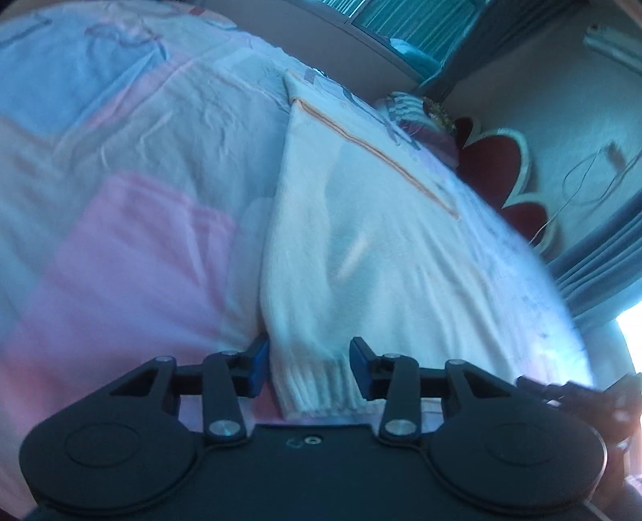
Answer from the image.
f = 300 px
<question>Tell me if pixel (348, 368) is nearer to the camera than 40 cm.
a: Yes b: No</question>
<answer>a</answer>
<question>Say the depth of pixel (222, 36).
a: 28.4 cm b: 65.9 cm c: 18.7 cm d: 43.3 cm</question>
<answer>d</answer>
<question>Give me the depth of pixel (145, 378).
a: 8.2 cm b: 4.7 cm</question>
<answer>a</answer>
